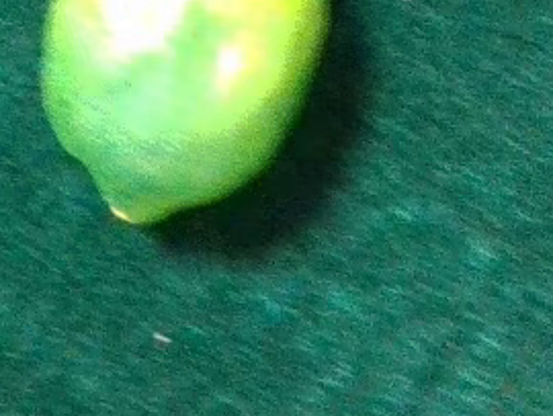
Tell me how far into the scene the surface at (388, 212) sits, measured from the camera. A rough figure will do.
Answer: About 13 inches from the camera.
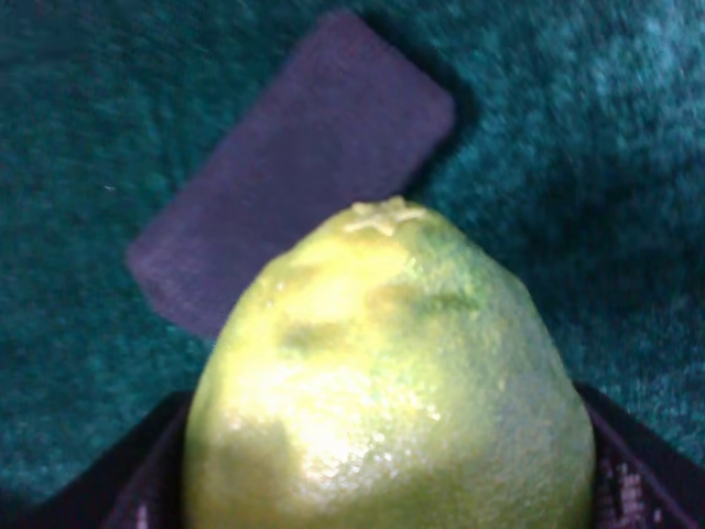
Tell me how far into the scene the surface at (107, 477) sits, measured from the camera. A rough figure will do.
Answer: About 4 inches from the camera.
